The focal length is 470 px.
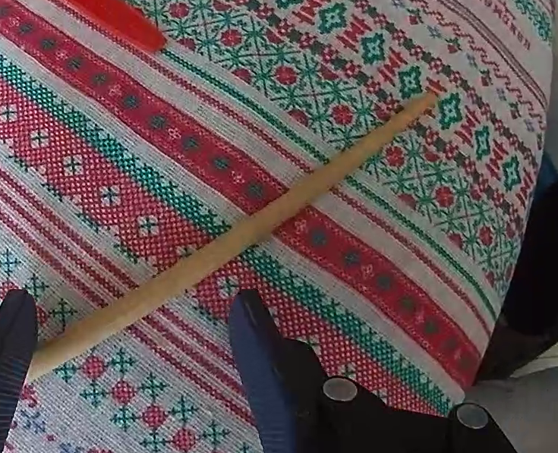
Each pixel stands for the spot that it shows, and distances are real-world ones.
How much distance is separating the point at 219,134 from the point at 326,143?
3.5cm

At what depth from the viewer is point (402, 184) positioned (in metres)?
0.152

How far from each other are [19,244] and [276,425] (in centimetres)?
9.2

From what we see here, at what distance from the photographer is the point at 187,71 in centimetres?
14.3

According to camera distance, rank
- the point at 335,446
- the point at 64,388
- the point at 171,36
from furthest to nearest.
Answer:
the point at 171,36 → the point at 64,388 → the point at 335,446

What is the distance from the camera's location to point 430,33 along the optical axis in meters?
0.169

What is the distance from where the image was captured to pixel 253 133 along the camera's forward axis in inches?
5.65

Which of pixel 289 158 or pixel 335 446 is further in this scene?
pixel 289 158

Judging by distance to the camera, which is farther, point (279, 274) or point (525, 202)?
point (525, 202)

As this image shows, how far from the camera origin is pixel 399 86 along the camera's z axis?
0.161 m

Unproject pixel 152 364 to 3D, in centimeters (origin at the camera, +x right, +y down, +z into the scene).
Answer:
(-3.4, 4.0, 12.6)

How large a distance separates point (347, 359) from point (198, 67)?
4.05 inches

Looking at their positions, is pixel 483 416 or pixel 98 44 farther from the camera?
pixel 98 44

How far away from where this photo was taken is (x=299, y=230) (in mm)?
141

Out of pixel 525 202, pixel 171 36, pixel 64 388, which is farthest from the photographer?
pixel 525 202

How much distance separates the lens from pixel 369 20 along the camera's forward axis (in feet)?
0.531

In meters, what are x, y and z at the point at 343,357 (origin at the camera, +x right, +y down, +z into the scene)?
(0.021, 0.039, 0.137)

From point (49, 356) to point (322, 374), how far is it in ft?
0.256

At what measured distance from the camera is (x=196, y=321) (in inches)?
5.14

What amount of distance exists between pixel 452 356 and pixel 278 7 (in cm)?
13.4

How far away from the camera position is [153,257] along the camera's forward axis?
132 millimetres

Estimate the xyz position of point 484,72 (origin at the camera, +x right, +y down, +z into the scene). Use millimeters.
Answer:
(89, -58, 172)

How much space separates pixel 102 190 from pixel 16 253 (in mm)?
33
